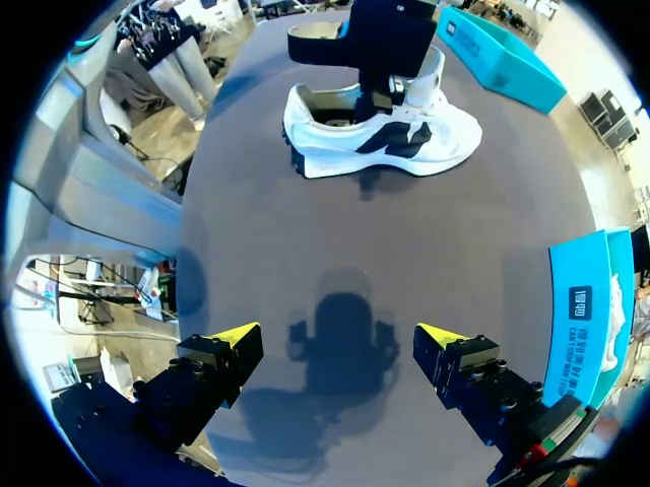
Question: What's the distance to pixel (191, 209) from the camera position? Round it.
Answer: Roughly 29 cm from the viewpoint.

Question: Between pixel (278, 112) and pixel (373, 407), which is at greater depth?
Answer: Probably pixel (278, 112).

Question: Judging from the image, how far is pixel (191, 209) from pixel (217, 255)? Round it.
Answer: Close to 10 cm.

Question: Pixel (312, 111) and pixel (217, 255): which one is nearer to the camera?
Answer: The nearer one is pixel (312, 111).

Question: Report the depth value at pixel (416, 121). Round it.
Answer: Approximately 20 cm.

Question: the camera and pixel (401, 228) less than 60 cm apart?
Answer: yes

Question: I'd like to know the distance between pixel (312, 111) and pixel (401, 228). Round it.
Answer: Around 19 cm, point to point.

